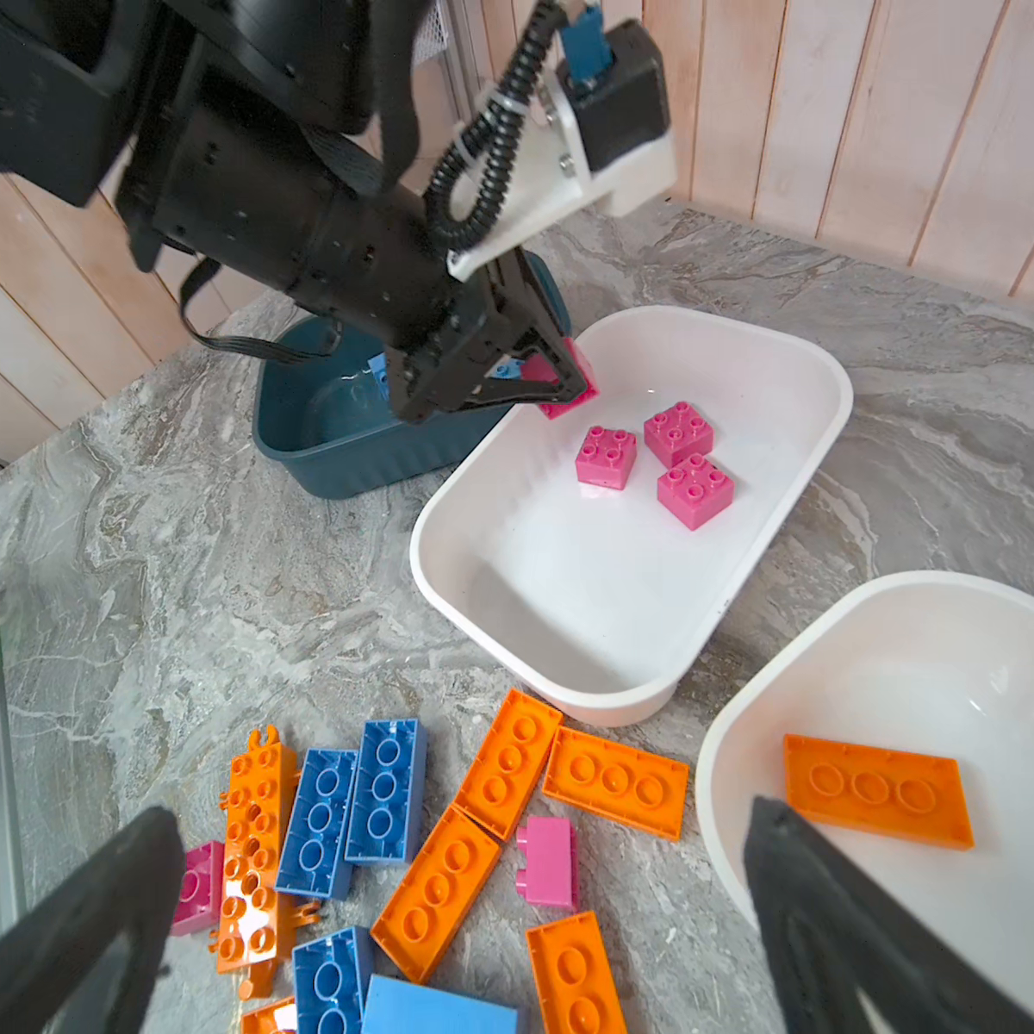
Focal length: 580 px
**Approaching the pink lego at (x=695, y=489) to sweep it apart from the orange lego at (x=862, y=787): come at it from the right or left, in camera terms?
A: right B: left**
A

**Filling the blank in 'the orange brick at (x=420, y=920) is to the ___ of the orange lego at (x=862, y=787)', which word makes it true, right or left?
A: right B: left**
B

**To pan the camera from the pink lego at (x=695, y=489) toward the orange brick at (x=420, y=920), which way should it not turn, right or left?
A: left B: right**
B

